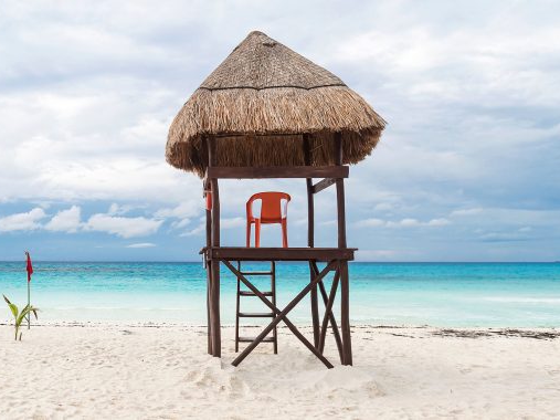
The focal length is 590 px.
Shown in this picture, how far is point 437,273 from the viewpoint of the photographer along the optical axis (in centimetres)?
5215

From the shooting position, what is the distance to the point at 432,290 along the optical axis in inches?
1175

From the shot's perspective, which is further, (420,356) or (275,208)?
(420,356)

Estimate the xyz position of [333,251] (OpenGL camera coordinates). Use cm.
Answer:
(57, -45, -634)

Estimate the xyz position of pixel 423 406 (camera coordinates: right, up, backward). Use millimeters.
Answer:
(1349, -1842, -5539)

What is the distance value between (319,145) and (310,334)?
16.1 ft

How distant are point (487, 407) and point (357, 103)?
3.30 meters

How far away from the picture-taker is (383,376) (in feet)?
22.7

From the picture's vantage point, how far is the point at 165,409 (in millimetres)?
5171

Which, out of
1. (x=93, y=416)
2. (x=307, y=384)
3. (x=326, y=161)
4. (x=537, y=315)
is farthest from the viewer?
(x=537, y=315)

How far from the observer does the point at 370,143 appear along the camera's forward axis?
24.4 feet

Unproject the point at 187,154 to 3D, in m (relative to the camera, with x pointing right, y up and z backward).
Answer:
(-1.23, 0.74, -7.76)

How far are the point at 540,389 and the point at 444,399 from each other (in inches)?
52.6

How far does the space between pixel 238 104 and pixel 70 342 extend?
15.7ft

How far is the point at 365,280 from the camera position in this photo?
38799 mm

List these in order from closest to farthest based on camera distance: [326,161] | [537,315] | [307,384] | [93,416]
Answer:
[93,416] → [307,384] → [326,161] → [537,315]

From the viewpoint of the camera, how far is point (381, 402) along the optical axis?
5551mm

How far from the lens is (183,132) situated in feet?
20.5

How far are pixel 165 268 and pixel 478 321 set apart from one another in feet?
167

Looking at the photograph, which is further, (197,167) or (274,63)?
(197,167)

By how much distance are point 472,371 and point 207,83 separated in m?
4.78

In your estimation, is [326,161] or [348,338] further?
[326,161]

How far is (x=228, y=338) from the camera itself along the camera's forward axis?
393 inches
